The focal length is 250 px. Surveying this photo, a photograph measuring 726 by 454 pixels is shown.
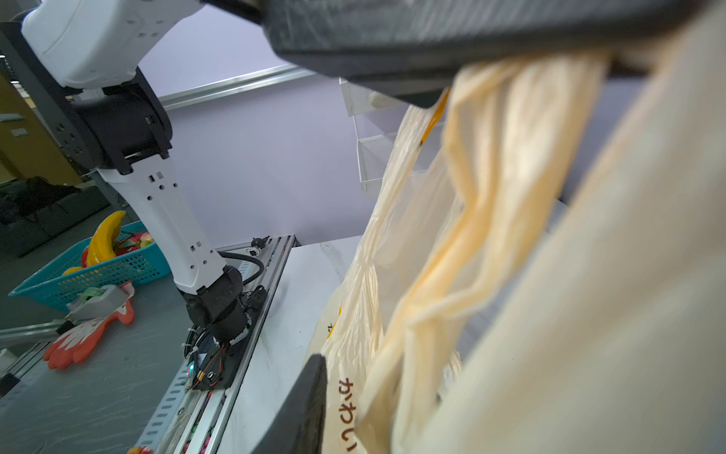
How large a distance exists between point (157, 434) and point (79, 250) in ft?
2.29

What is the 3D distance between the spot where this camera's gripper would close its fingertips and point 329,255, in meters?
0.56

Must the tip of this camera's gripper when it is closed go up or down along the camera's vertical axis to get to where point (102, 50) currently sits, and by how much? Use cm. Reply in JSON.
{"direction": "up", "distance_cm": 17.6}

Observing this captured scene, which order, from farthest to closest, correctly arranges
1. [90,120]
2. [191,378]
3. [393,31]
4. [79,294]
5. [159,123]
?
[79,294]
[191,378]
[159,123]
[90,120]
[393,31]

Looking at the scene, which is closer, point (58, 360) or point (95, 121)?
point (95, 121)

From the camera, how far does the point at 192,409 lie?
0.40m

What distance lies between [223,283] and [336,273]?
0.24m

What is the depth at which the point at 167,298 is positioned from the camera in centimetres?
63.7

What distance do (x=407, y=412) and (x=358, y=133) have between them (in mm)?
589

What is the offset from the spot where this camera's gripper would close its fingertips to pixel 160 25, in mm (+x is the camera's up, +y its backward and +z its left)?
(183, -91, 144)

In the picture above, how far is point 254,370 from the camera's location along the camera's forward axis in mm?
431

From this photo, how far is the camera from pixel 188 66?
556 millimetres

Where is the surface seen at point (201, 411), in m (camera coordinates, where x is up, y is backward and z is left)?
(-0.280, -0.397, 0.246)

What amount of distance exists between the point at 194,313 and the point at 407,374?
0.45 meters

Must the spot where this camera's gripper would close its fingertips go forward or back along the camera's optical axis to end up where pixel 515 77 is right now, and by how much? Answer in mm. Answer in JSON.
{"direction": "back", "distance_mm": 55}

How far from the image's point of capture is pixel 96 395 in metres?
0.45

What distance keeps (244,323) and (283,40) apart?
1.685 ft

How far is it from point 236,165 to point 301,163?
0.17m

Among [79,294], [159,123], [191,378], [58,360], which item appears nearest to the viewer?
[159,123]

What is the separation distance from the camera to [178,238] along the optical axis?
353 mm

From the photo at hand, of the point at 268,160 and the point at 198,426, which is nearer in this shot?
the point at 198,426

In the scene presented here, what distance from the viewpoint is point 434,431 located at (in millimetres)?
61

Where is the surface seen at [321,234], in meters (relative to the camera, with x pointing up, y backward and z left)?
(-0.041, -0.762, 0.112)

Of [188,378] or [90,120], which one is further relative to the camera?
[188,378]

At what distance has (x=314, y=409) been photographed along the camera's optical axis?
74 mm

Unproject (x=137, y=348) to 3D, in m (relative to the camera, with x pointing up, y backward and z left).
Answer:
(-0.248, -0.523, 0.455)

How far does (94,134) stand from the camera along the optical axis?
260 millimetres
